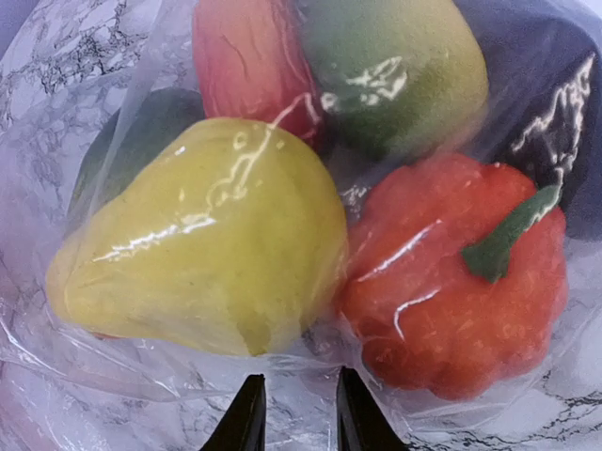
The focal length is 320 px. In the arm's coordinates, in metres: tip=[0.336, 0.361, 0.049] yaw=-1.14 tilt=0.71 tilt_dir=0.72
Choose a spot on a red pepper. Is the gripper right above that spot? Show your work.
Red pepper: at (254, 74)
Where the gripper would land: (320, 361)
Offset right in the image ~ -0.014 m
Offset up in the image ~ 0.106 m
Image right, in the arm's axes = (cos(yaw), sin(yaw)) = (cos(-1.14), sin(-1.14)) = (0.418, -0.909)
Image up, in the arm's axes = (-sin(yaw), cos(yaw)) = (0.909, 0.418)
Move = offset right * image right + offset up * image up = -0.014 * (0.418, -0.909) + 0.106 * (0.909, 0.418) = (0.091, 0.057) m
New position = tip + move = (0.336, 0.361) + (0.091, 0.057) = (0.427, 0.418) m
Distance to move = sqrt(0.091**2 + 0.057**2) = 0.107 m
Lined up (within 0.02 m)? 0.107 >= 0.02, so no
